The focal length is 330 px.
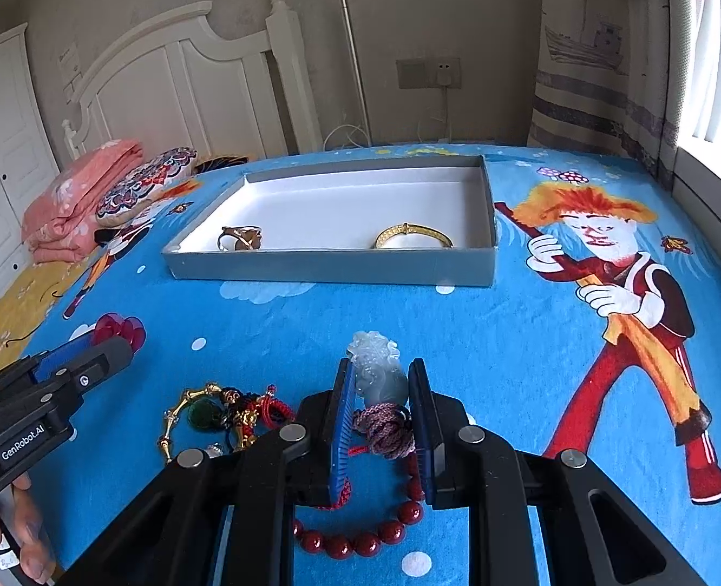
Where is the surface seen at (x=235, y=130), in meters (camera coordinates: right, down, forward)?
(-0.438, -0.553, 0.994)

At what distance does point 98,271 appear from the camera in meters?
0.374

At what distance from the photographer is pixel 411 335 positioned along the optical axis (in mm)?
201

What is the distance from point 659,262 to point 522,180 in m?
0.176

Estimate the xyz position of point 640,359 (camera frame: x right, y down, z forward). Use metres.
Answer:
(0.169, 0.042, 0.147)

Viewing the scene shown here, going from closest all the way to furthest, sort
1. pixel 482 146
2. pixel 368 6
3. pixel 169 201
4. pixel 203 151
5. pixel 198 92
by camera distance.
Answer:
pixel 482 146, pixel 169 201, pixel 368 6, pixel 198 92, pixel 203 151

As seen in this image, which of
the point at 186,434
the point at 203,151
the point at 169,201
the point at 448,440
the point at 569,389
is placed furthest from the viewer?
the point at 203,151

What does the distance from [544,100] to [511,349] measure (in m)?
0.602

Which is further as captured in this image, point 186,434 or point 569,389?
point 186,434

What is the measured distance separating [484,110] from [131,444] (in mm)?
1006

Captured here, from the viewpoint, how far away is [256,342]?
22.1 cm

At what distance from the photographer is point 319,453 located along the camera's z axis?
0.072m

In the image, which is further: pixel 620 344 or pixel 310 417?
pixel 620 344

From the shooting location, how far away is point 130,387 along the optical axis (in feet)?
0.684

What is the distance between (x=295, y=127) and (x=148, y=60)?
720mm

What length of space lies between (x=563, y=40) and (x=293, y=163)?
544 millimetres

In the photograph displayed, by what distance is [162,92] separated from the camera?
929 millimetres

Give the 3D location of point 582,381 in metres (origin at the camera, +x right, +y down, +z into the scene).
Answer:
(0.122, 0.050, 0.150)

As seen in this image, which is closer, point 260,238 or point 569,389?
point 569,389

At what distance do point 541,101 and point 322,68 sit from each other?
63.4 centimetres

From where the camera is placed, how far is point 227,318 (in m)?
0.245

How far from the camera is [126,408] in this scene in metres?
0.194

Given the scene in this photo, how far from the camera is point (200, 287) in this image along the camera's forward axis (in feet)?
0.932
